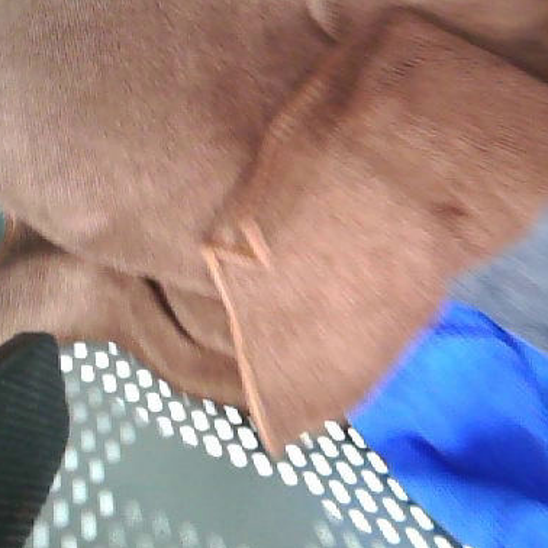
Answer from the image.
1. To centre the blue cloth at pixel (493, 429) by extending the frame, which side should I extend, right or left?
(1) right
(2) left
(1) right
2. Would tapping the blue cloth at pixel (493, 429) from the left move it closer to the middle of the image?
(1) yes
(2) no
(2) no
